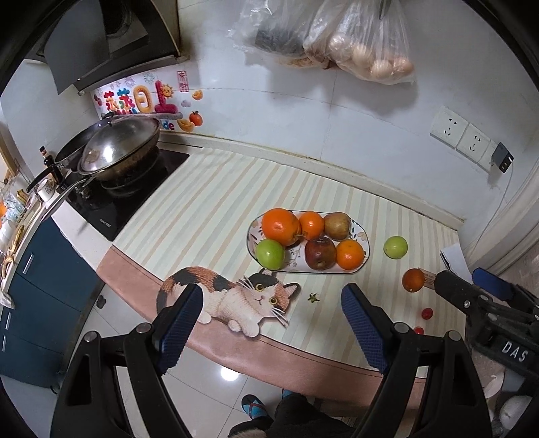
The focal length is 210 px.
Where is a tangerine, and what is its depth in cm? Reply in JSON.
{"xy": [311, 221], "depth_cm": 42.9}
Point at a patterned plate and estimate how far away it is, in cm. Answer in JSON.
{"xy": [294, 254], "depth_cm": 44.3}
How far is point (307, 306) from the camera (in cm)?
38.3
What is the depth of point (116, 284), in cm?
38.6
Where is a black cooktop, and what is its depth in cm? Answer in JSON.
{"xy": [107, 213], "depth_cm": 50.6}
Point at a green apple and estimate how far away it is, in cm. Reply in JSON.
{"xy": [270, 251], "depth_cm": 38.0}
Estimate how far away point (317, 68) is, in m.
0.368
